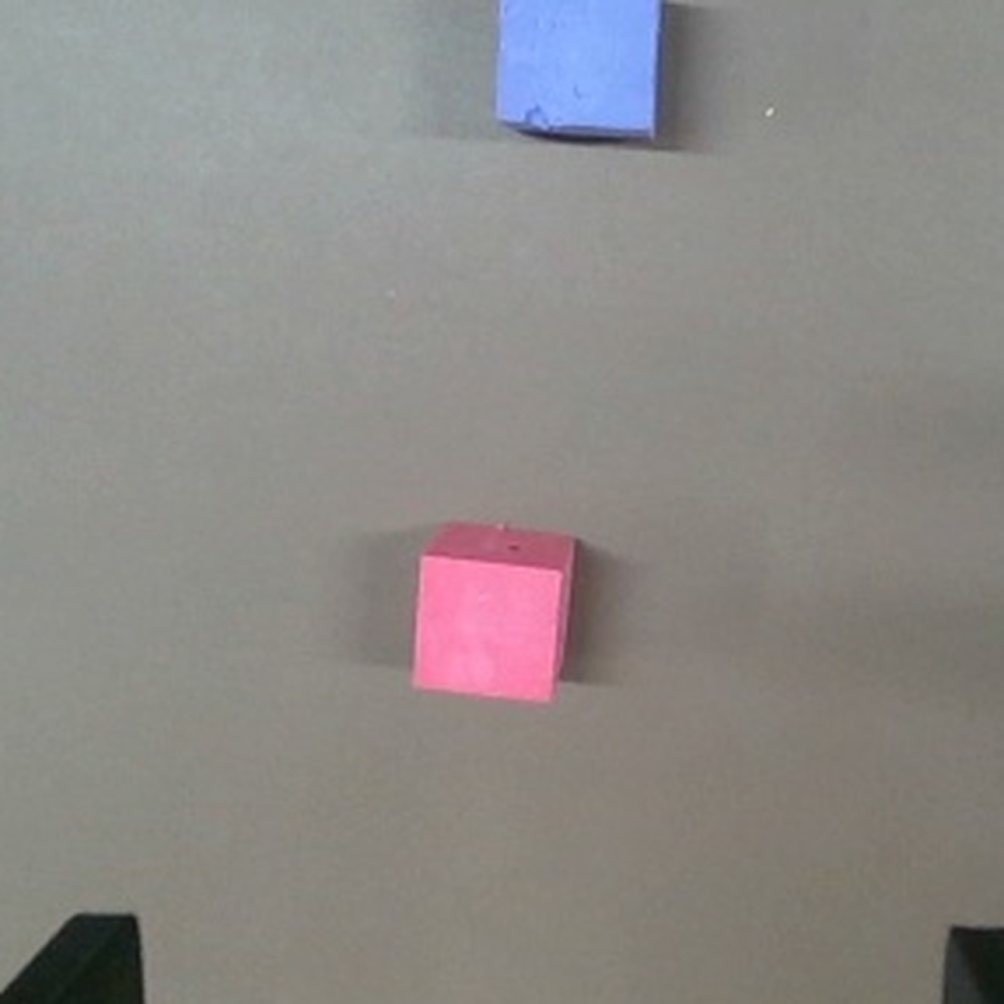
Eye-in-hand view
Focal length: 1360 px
I need the width of the red-pink cube seen at (491, 582).
62 millimeters
